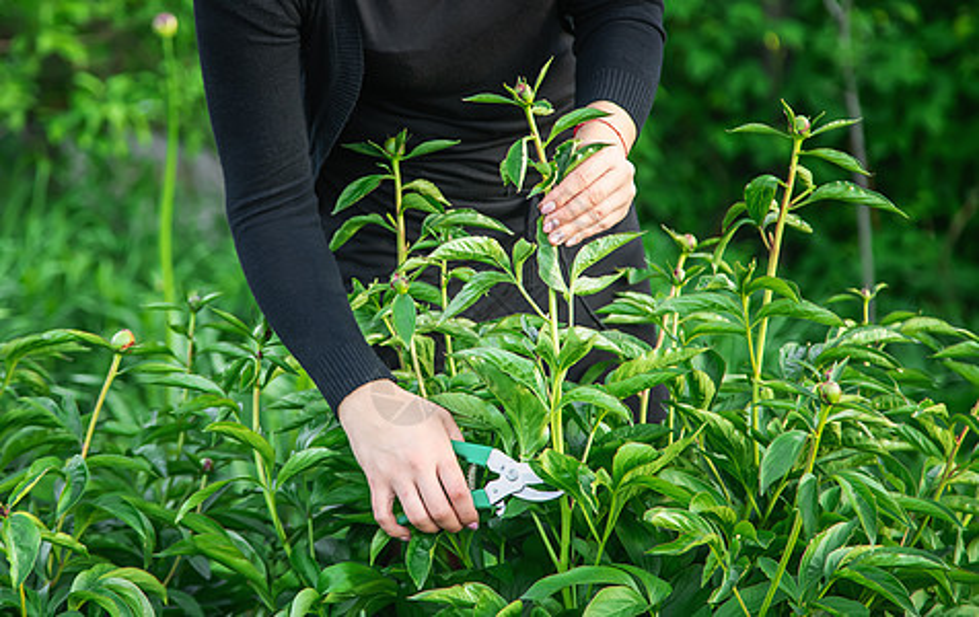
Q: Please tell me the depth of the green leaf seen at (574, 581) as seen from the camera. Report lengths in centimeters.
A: The depth is 159.8 cm.
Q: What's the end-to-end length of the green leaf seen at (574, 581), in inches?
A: Around 4.3 in long.
